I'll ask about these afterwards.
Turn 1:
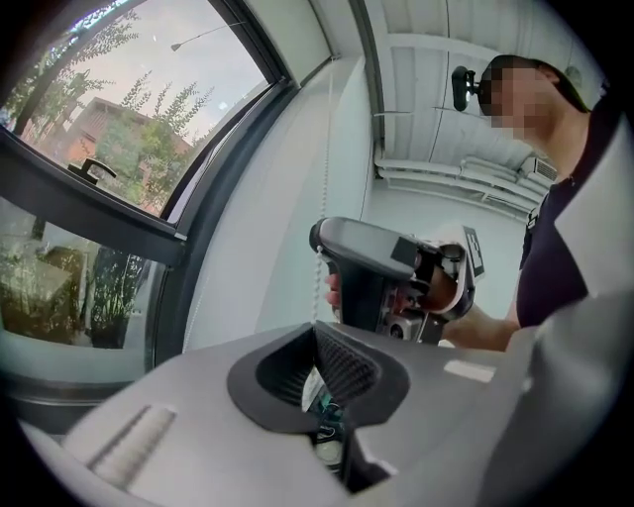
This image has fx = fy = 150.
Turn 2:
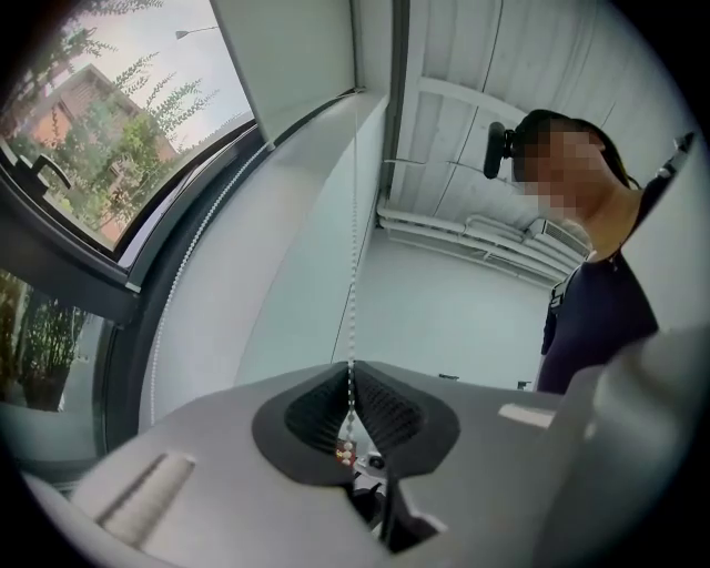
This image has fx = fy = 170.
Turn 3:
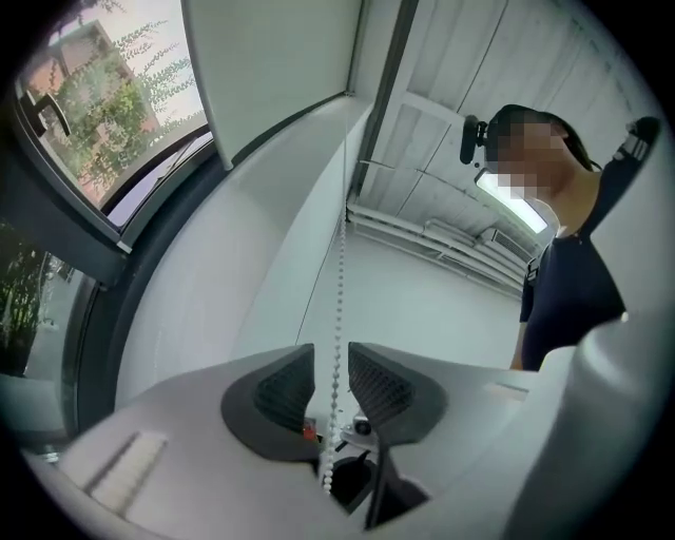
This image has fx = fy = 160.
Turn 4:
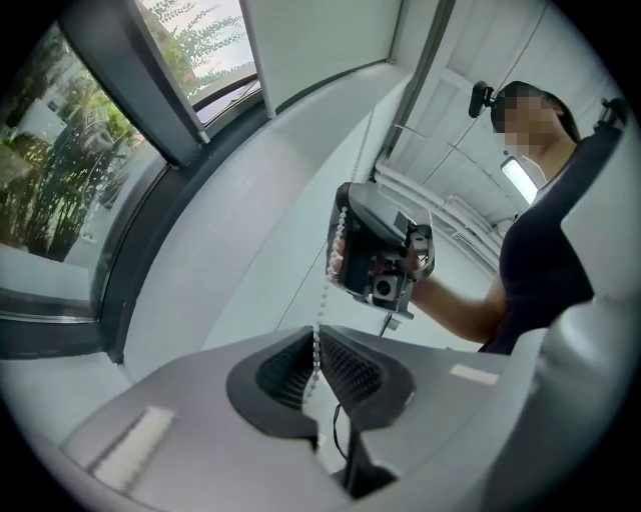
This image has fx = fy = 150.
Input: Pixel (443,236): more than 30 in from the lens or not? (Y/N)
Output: Y.
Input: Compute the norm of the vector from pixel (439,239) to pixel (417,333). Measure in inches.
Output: 55.9 in.
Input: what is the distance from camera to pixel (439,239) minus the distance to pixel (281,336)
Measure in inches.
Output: 73.1 in.
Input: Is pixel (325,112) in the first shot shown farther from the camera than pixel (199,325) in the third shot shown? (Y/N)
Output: Y.
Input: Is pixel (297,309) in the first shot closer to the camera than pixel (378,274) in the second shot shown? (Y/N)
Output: Y.
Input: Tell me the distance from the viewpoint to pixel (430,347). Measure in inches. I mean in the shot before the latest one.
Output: 68.6 in.
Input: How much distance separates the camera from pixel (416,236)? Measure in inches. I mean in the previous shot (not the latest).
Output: 76.2 in.
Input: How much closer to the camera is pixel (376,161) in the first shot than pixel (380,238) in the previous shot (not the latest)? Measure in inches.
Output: 26.5 in.
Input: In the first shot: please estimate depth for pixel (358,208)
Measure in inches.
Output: 34.8 in.
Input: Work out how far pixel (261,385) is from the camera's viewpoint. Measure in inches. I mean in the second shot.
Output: 2.7 in.
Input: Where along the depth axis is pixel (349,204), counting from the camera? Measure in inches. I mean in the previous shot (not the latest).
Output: 70.6 in.
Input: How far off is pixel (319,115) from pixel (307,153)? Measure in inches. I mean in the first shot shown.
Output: 7.4 in.
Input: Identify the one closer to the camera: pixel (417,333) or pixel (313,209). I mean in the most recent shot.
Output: Pixel (313,209).
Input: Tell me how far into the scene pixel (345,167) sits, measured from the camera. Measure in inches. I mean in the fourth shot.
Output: 17.7 in.
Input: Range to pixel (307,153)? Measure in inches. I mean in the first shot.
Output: 12.0 in.
